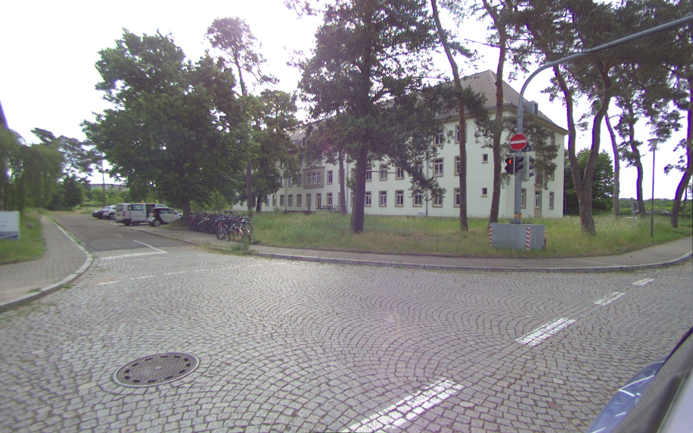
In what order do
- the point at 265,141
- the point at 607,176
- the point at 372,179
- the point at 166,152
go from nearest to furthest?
the point at 166,152 < the point at 372,179 < the point at 265,141 < the point at 607,176

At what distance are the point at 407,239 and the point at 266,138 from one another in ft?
148

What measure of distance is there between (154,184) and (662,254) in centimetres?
2980

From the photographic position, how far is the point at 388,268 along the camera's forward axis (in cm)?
959

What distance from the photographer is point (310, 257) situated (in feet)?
36.9

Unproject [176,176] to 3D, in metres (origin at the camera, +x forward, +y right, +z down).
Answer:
(23.49, -10.86, -2.23)

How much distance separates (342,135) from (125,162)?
54.3ft

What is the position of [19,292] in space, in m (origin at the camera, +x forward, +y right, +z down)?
(6.42, -5.78, 1.38)

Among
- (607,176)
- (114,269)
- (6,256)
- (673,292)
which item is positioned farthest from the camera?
(607,176)

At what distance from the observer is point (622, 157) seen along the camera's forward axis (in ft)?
87.1

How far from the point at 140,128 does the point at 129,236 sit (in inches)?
344

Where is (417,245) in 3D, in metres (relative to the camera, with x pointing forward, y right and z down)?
(13.03, 2.76, 1.16)

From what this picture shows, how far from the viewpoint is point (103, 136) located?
21806mm

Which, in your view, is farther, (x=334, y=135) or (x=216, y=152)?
(x=216, y=152)

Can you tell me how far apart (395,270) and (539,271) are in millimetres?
3996

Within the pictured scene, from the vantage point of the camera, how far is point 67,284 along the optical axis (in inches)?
291

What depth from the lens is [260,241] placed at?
15.2m

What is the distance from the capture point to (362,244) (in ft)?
43.1

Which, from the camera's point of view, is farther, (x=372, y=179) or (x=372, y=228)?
(x=372, y=179)

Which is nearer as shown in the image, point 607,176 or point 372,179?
point 372,179

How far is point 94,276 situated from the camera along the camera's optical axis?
27.2 ft

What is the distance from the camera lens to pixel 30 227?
1887cm

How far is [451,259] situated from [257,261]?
5.86 meters
